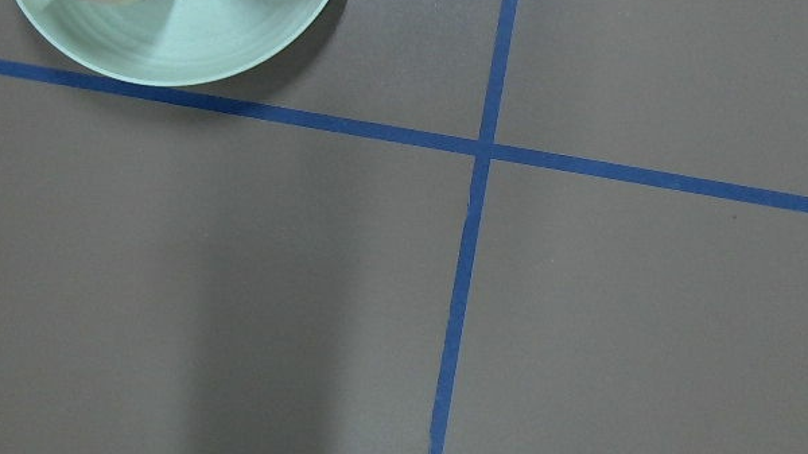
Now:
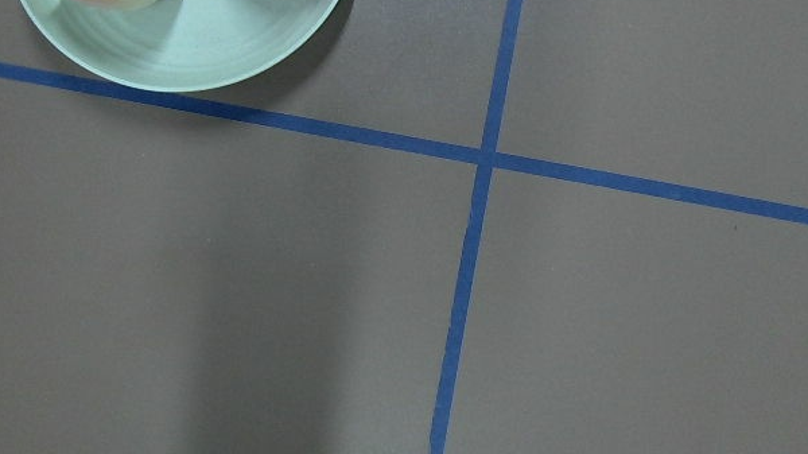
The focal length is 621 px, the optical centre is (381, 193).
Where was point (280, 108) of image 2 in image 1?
[277, 101]
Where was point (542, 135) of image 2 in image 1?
[540, 126]
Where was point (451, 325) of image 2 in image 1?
[451, 317]
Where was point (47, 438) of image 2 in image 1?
[48, 434]
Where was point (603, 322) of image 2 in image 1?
[603, 313]
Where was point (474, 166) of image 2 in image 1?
[472, 157]
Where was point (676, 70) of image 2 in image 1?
[675, 59]
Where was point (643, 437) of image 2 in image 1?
[643, 427]
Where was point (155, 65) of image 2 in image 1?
[150, 59]
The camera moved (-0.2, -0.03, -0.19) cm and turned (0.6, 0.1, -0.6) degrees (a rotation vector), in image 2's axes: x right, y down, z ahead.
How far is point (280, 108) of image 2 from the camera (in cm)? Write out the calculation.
Match in image 1: (277, 101)
Lens distortion: small
With the camera's turn undone = (277, 101) rotated by (-0.6, -0.1, 0.6) degrees = (277, 107)
Disparity in x = 277 - 280 = -3 px, too small to triangulate
Estimated depth ≈ 40.8 cm
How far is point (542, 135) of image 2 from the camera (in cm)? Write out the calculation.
Match in image 1: (540, 126)
Lens distortion: small
With the camera's turn undone = (540, 126) rotated by (-0.6, -0.1, 0.6) degrees = (539, 134)
Disparity in x = 539 - 542 = -3 px, too small to triangulate
Estimated depth ≈ 40.5 cm
